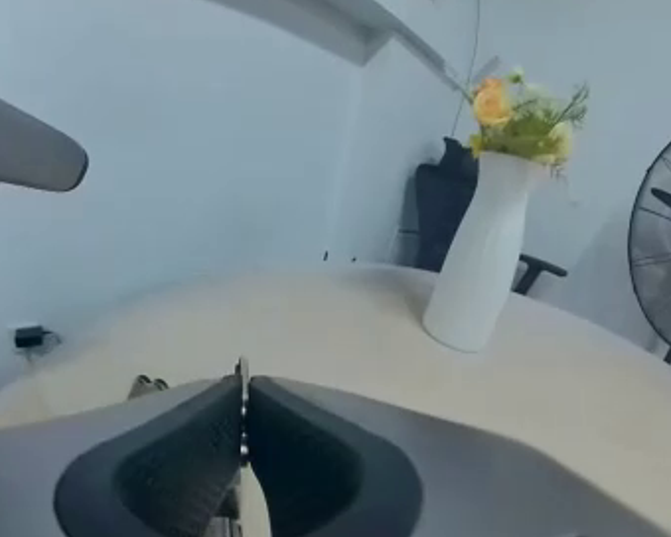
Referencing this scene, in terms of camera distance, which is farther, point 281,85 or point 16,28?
point 281,85

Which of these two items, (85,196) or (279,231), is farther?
(279,231)

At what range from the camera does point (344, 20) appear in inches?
35.80

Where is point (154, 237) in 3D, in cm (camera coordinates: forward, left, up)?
(73.2, 50.5, 7.8)

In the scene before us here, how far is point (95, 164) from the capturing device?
0.533 meters

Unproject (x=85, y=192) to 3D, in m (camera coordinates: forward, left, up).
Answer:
(0.541, 0.602, 0.176)

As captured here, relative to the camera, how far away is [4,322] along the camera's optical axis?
1.579 feet

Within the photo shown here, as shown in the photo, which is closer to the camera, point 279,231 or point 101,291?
point 101,291

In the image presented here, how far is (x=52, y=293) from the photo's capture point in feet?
1.843

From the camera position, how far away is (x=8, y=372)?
0.526 meters

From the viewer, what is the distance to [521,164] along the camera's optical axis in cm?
33.4

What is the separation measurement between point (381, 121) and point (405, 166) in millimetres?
294

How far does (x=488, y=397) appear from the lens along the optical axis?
326 mm

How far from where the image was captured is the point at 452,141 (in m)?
1.365

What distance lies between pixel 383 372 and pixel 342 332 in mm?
78

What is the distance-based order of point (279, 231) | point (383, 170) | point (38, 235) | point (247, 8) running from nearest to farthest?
point (38, 235) < point (247, 8) < point (279, 231) < point (383, 170)

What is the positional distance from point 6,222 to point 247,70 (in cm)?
78.8

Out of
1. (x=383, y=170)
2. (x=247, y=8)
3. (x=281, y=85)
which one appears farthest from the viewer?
(x=383, y=170)

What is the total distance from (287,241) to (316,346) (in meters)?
0.818

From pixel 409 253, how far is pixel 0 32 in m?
1.872

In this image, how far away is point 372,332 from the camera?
1.323 ft

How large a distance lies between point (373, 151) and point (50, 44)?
3.719 feet

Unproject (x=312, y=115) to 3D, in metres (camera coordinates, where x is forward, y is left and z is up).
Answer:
(0.980, 0.060, 0.541)
